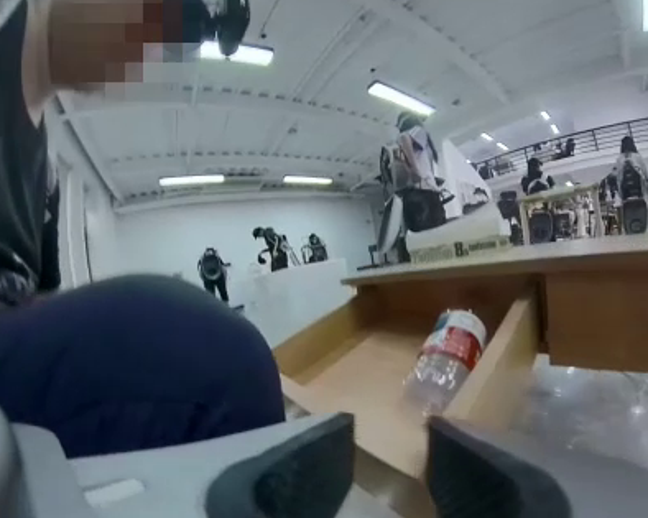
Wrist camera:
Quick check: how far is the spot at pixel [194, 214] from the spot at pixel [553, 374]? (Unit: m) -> About 6.081 m.
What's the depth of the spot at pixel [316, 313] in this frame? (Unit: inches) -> Maybe 105.7 in.
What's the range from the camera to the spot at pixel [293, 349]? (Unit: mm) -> Roughly 406 mm from the viewpoint.
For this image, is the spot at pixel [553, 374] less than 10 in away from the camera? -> No
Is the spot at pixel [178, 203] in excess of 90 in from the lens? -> Yes
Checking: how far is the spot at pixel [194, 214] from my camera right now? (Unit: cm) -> Estimated at 531.5 cm.
